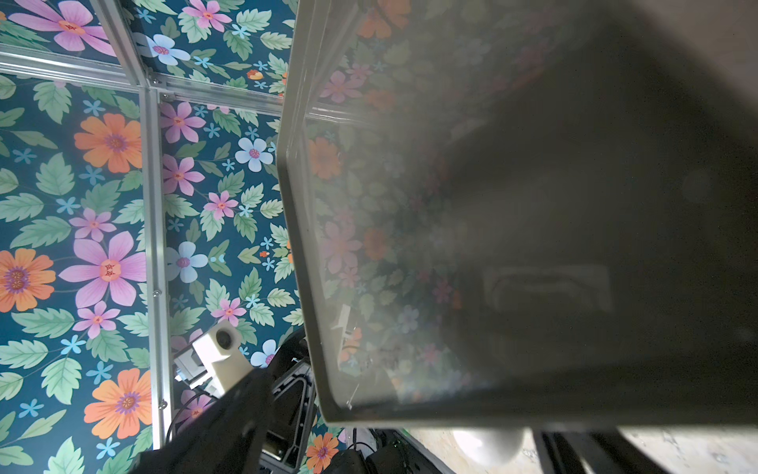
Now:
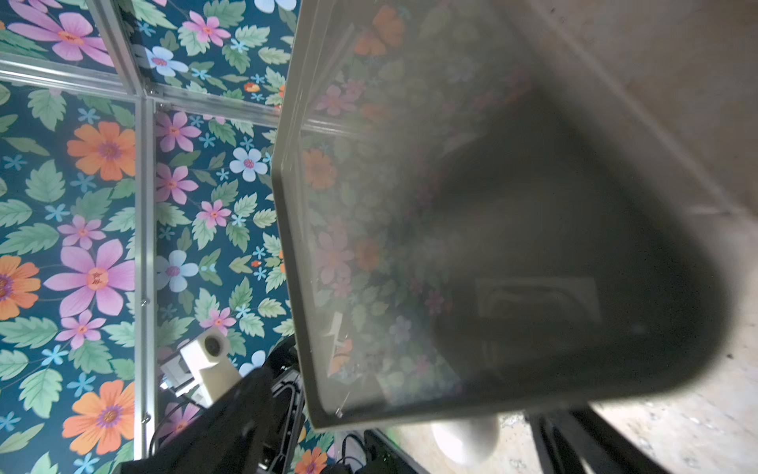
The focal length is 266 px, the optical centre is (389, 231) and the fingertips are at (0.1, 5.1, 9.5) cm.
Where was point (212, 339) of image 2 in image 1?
[223, 333]
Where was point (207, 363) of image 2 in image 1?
[219, 356]
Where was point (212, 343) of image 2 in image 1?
[223, 336]
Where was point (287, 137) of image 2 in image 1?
[291, 126]
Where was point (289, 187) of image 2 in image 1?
[296, 177]
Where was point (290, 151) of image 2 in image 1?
[295, 140]
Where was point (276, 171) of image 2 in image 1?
[281, 161]
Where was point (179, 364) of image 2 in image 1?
[191, 357]
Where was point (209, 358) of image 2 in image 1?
[221, 351]
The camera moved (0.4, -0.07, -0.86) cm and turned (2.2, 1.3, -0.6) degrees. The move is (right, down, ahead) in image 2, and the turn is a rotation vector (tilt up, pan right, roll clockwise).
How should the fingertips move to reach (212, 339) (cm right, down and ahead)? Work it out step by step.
Match in image 1: (223, 333)
Lens distortion: small
Without the rotation = (223, 333) rotated by (-2.2, -1.3, 0.6) degrees = (211, 345)
Disparity in y = 345 − 339 = 6 px, too small to triangulate
Depth by eye ≈ 27.4 cm
Right of the camera ≈ -18.5 cm
Down from the camera ≈ 10.5 cm
From the fingertips = (right, down, depth) − fingertips = (-18.5, 10.5, 27.4) − (0.1, 5.1, 9.5) = (-18.6, 5.4, 17.9) cm
If I closed now, would that point be between the fingertips? no
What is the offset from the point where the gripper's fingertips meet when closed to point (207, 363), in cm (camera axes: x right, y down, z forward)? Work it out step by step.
Match in image 1: (219, 356)
Lens distortion: small
Without the rotation = (219, 356) rotated by (-2.2, -1.3, 0.6) degrees = (206, 369)
Disparity in y = 369 − 363 = 6 px, too small to triangulate
Depth by eye ≈ 25.5 cm
Right of the camera ≈ -17.7 cm
Down from the camera ≈ 11.9 cm
From the fingertips = (right, down, depth) − fingertips = (-17.7, 11.9, 25.5) − (0.1, 5.1, 9.5) = (-17.8, 6.8, 16.0) cm
If I closed now, would that point be between the fingertips? no
